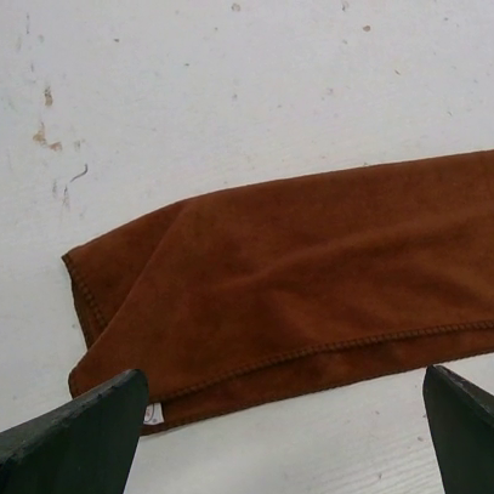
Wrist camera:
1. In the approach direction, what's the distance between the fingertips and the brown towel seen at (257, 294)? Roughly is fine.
13 centimeters more.
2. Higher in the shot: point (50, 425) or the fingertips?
The fingertips are higher in the shot.
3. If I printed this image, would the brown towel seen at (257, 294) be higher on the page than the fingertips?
Yes.
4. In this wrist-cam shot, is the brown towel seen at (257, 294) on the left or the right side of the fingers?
Should be left.
